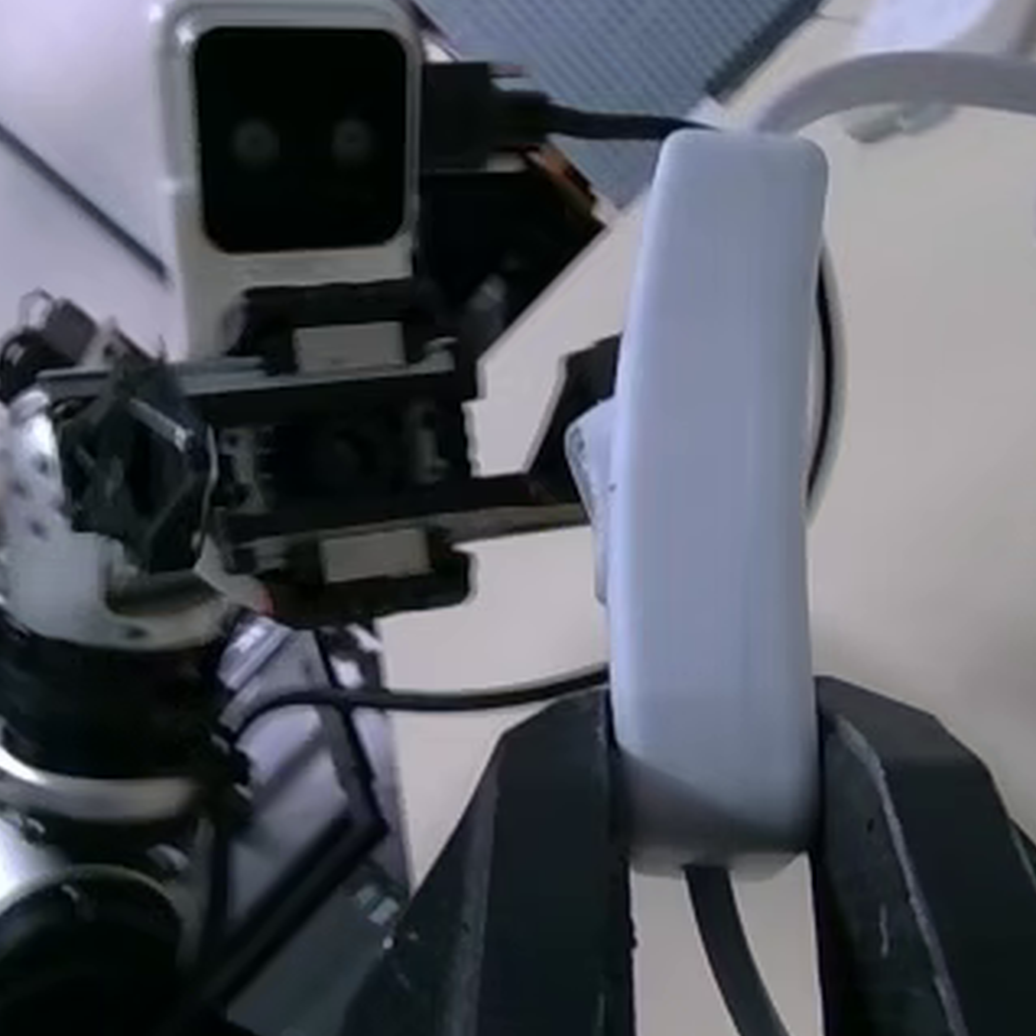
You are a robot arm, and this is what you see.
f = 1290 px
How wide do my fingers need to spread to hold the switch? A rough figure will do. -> To fit around the switch, the fingers should spread 14 mm.
